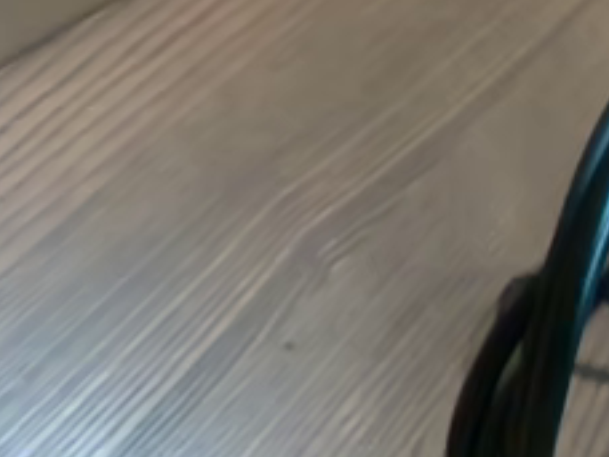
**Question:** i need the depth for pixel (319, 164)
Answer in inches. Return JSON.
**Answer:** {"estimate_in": 17.6}

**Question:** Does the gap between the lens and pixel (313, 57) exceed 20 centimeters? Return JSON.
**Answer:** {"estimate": true}

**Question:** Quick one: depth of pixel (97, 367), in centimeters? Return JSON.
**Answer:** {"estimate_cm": 36.7}

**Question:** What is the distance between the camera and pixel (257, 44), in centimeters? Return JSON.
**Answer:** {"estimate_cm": 47.5}

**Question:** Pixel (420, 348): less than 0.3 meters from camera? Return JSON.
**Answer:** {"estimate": false}

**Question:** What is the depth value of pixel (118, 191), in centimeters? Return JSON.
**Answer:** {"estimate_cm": 41.0}

